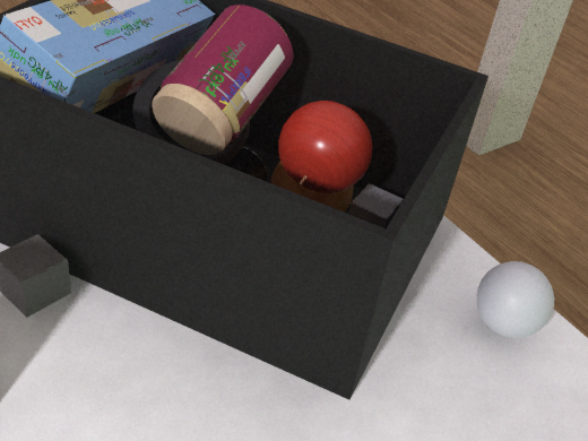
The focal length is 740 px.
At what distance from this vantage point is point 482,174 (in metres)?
2.21

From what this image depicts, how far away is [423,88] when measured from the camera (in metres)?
0.69

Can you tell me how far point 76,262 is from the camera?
638mm

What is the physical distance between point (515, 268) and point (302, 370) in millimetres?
200

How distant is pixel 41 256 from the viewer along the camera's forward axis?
608 mm

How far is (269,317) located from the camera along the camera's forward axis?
1.866ft

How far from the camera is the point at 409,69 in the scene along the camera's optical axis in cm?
68.1

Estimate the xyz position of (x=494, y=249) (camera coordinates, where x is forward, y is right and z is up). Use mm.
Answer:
(1959, 536, -77)

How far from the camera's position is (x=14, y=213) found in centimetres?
63.5

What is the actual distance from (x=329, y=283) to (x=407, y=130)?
0.25 metres

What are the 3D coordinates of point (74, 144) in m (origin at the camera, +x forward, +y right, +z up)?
(0.554, -0.159, 0.056)

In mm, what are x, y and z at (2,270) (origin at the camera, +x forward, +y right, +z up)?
(601, -226, -39)

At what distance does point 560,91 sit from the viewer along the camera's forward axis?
268.0 centimetres

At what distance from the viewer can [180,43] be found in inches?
27.60

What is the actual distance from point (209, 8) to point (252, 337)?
341mm
